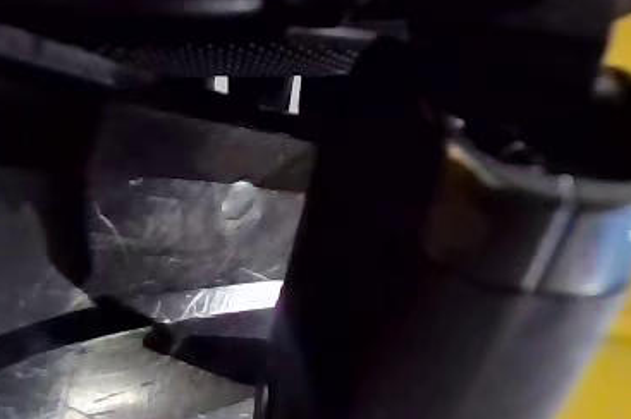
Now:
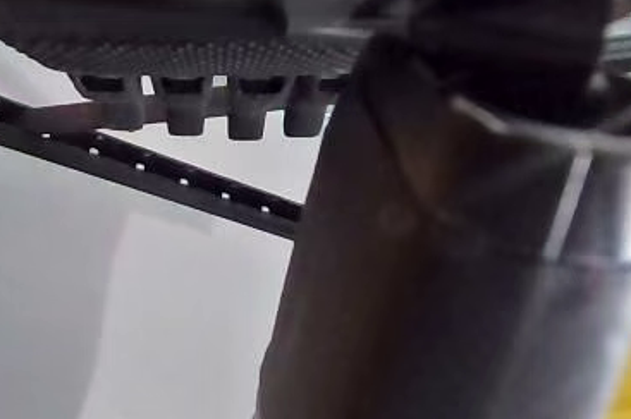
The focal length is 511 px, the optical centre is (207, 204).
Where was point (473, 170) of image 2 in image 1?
on the gripper
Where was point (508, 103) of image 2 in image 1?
on the gripper
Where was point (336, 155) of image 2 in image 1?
on the gripper
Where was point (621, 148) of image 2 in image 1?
on the gripper
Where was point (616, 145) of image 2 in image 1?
on the gripper
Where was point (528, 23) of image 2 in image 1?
on the gripper
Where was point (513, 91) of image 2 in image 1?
on the gripper
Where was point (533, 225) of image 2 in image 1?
on the gripper
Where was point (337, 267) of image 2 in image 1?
on the gripper
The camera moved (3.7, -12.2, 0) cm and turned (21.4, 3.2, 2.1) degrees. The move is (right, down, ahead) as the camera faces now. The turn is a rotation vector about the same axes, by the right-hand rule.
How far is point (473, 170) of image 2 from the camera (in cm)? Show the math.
Same point in image 1: it moves with the camera, so can't triangulate
Depth ≈ 4.7 cm
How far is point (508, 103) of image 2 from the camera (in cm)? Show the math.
Same point in image 1: it moves with the camera, so can't triangulate
Depth ≈ 4.8 cm
